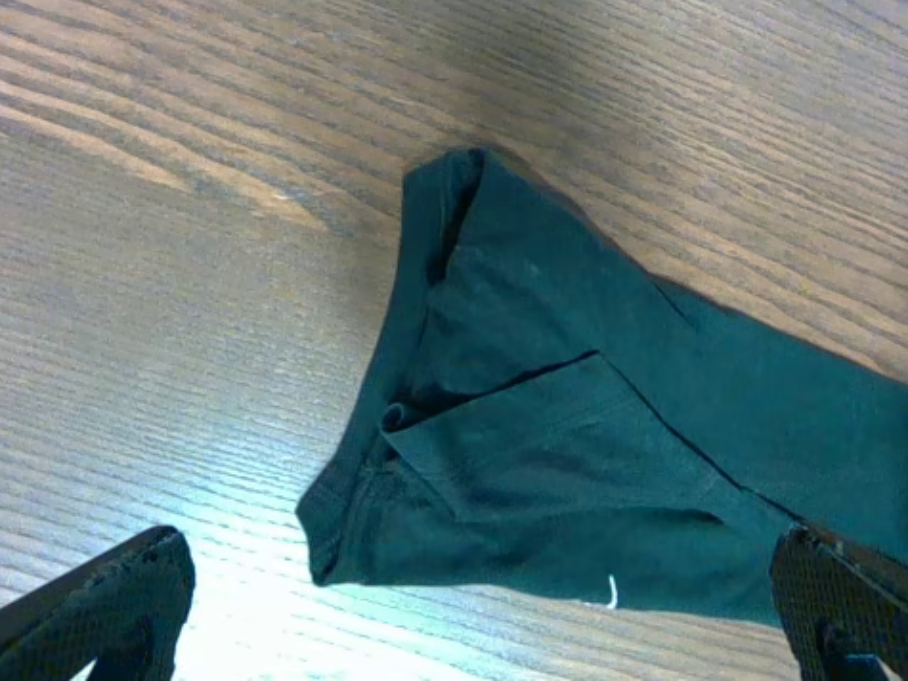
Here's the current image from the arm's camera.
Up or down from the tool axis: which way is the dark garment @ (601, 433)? You'd move down.
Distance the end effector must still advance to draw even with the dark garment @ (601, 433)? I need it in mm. 173mm or so.
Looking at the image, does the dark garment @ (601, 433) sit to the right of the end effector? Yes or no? Yes.
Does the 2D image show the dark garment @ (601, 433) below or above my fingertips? The dark garment @ (601, 433) appears above the fingertips in the 2D image.
